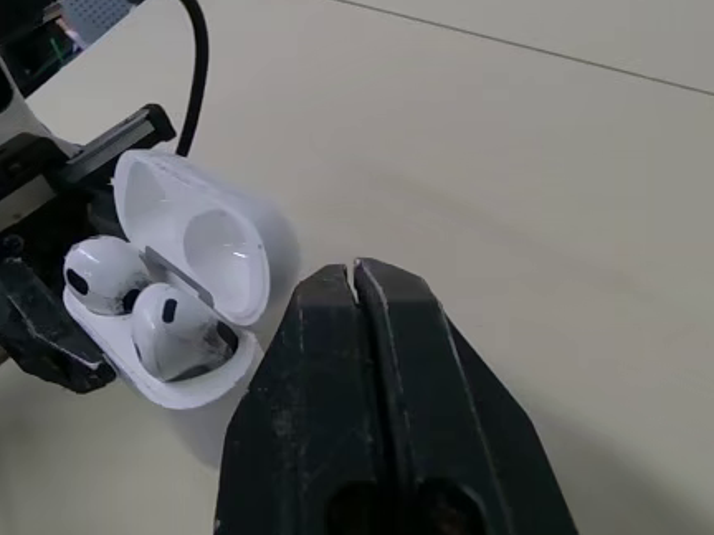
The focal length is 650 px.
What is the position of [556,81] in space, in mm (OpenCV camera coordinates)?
(98, -93, 325)

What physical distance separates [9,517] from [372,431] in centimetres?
32.7

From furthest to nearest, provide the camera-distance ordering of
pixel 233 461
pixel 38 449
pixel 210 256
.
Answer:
1. pixel 38 449
2. pixel 210 256
3. pixel 233 461

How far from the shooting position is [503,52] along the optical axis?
36.0 centimetres

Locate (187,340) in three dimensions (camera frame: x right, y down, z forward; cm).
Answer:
(-2.8, 1.2, 10.7)

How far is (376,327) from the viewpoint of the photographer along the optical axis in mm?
76

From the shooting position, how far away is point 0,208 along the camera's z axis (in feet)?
0.57

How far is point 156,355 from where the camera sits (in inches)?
4.19

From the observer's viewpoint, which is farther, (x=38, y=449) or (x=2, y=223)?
(x=38, y=449)

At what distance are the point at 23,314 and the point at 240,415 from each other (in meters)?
0.10

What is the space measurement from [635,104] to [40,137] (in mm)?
246

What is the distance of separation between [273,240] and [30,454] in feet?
1.00

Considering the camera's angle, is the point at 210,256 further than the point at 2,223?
No

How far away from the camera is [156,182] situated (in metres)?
0.12

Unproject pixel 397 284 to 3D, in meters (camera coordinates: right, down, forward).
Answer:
(0.005, 0.002, 0.086)

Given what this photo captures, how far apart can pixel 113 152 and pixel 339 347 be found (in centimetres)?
14.3

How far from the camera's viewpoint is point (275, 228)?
0.327 feet

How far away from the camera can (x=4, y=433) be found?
0.36m

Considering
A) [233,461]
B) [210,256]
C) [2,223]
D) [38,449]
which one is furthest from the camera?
[38,449]

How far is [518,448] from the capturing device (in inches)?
2.57

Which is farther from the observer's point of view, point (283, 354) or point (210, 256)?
point (210, 256)

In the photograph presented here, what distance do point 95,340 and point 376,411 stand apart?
0.255 ft

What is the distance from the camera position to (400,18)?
0.43m
